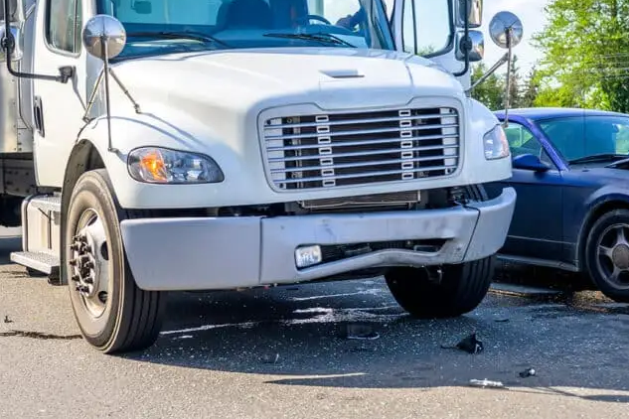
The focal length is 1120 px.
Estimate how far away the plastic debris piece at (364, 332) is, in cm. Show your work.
Opposite edges: (345, 332), (379, 334)
Physical size ≈ 21.6 cm
Size in the image = √((379 - 345)² + (334 - 332)²) = 34 px
Distance from the camera = focal length · physical size / size in the image = 1120 · 21.6 / 34 = 711.5 cm
